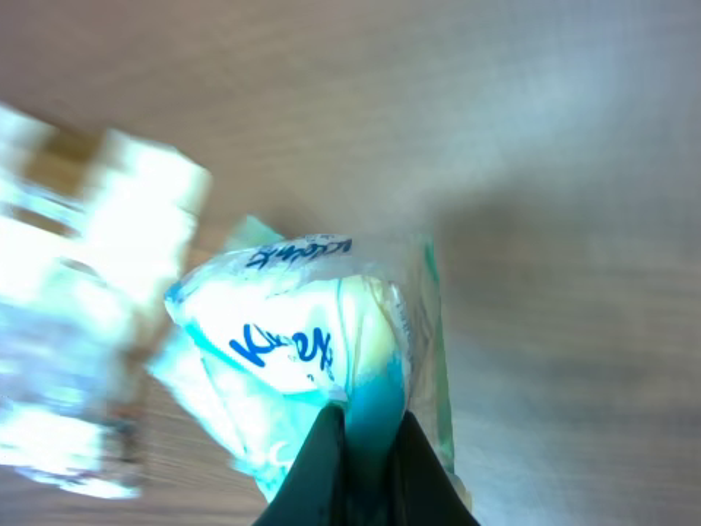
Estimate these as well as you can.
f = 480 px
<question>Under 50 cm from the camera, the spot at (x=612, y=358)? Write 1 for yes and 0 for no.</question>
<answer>1</answer>
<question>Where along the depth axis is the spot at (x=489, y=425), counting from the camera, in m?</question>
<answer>0.223 m, roughly.</answer>
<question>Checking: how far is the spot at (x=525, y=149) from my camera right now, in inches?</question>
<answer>Depth: 7.6 in.</answer>
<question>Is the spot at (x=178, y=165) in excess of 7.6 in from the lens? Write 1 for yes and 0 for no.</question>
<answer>1</answer>
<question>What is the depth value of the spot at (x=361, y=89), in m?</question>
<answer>It's 0.212 m away.</answer>
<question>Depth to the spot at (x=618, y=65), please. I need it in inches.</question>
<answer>6.9 in, roughly.</answer>
